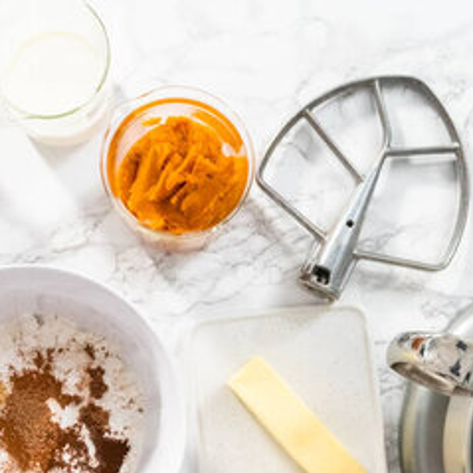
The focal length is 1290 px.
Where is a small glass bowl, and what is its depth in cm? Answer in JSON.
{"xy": [145, 121], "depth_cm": 93.3}
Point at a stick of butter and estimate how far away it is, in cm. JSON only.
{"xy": [297, 428], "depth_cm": 93.7}
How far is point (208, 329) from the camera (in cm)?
94.9
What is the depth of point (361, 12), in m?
0.96
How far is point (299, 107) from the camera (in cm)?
95.7
